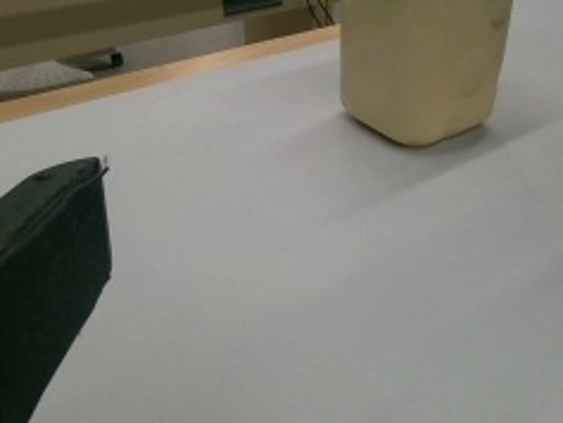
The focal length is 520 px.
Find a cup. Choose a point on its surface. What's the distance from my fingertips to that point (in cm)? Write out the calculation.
Where the fingertips would meet: at (332, 181), depth ≈ 11.4 cm
Cup: at (426, 41), depth ≈ 28.0 cm
Ahead = object depth - fingertip depth = 28.0 - 11.4 = 16.6 cm
Right of the fingertips ≈ 6.5 cm
Down from the fingertips ≈ -6.5 cm
Distance = sqrt(ahead^2 + right^2 + down^2) = sqrt(16.6^2 + 6.5^2 + (-6.5)^2) = 19.0 cm
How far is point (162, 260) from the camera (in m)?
0.240
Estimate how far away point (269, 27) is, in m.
1.756
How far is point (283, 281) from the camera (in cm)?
22.6
